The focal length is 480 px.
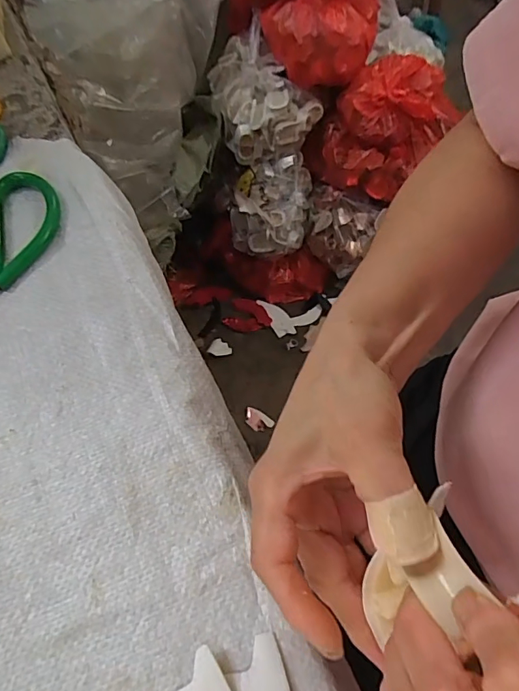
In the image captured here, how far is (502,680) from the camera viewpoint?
11.3cm

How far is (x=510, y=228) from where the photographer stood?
274 millimetres

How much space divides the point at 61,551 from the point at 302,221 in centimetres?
94.9

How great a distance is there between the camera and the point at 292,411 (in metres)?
0.207

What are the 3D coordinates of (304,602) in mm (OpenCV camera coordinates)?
(17, 99, 174)

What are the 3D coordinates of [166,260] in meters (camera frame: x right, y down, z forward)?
(-0.190, -0.170, 0.990)

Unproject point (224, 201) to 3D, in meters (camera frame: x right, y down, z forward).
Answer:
(-0.079, -0.325, 1.117)

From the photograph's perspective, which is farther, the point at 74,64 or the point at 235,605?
the point at 74,64

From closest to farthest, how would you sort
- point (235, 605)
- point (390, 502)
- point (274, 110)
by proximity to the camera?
point (390, 502) < point (235, 605) < point (274, 110)

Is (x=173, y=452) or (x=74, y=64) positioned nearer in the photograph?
(x=173, y=452)

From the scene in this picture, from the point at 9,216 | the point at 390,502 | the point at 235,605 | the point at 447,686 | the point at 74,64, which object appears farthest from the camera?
the point at 74,64

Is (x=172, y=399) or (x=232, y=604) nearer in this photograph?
(x=232, y=604)

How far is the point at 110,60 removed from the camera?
0.821m

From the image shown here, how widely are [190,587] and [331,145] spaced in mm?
971

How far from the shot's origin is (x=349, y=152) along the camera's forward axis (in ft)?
3.309

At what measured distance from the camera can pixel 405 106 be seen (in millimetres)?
939

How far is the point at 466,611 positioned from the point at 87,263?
29.8 centimetres

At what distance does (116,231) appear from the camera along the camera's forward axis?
13.52 inches

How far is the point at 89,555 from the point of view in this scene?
0.236 m

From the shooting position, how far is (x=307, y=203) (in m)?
1.070

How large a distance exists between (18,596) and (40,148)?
32.5 cm

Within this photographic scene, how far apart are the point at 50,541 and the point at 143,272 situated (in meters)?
0.177

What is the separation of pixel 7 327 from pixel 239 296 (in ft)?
2.931
